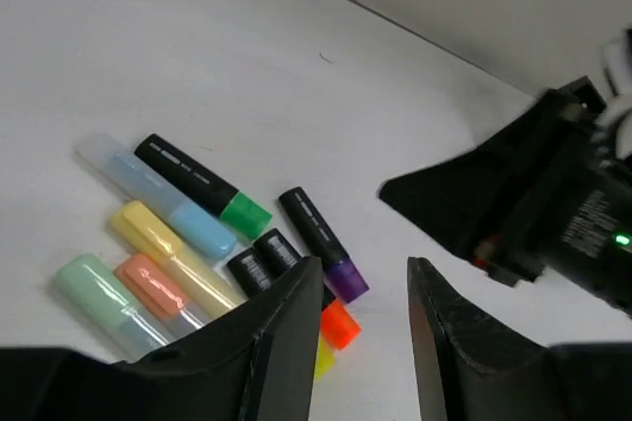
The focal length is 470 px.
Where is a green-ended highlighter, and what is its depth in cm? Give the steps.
Location: (213, 193)
Opposite edges: (142, 142), (263, 229)
Apparent size = sqrt((263 - 142)**2 + (229 - 142)**2) = 149 px
Real size ~ 10.4 cm
Depth = focal length * real size / apparent size = 470 * 10.4 / 149 = 32.8 cm
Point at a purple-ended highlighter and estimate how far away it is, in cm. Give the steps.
Location: (316, 232)
Opposite edges: (289, 191), (356, 296)
Apparent size = sqrt((356 - 289)**2 + (296 - 191)**2) = 125 px
Real size ~ 10.2 cm
Depth = focal length * real size / apparent size = 470 * 10.2 / 125 = 38.4 cm
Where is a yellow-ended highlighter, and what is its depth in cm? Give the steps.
Location: (133, 222)
Opposite edges: (165, 272), (188, 248)
Apparent size = sqrt((188 - 165)**2 + (272 - 248)**2) = 33 px
Real size ~ 2.1 cm
Depth = focal length * real size / apparent size = 470 * 2.1 / 33 = 29.9 cm
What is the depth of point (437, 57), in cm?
65.4
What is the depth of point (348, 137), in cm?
47.0
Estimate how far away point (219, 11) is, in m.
0.441
